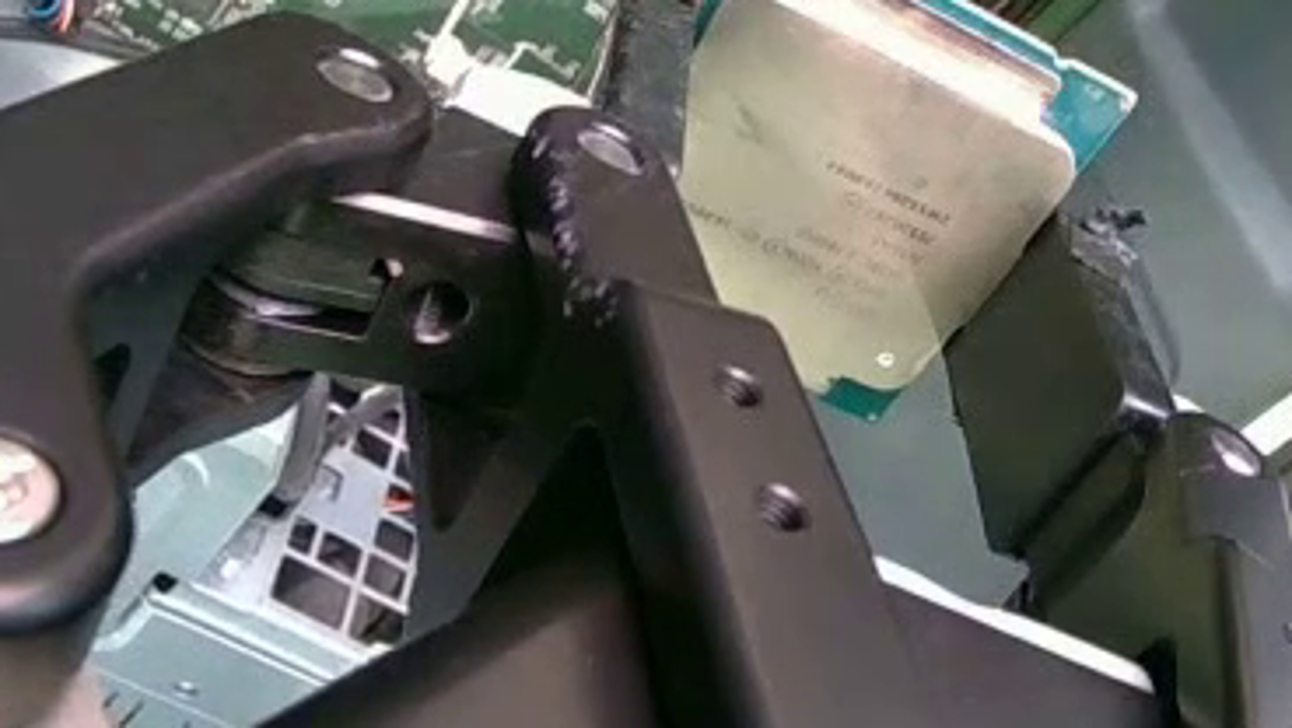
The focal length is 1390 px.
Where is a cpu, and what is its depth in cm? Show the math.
Position in the image: (866, 173)
Opposite edges: (687, 73), (1010, 264)
Size in the image = √((1010 - 687)² + (264 - 73)²) = 375 px
Actual size ≈ 4.1 cm
Depth = focal length × actual size / size in the image = 1390 × 4.1 / 375 = 15.2 cm
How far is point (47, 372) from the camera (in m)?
0.069
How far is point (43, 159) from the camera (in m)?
0.083
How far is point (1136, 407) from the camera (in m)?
0.124
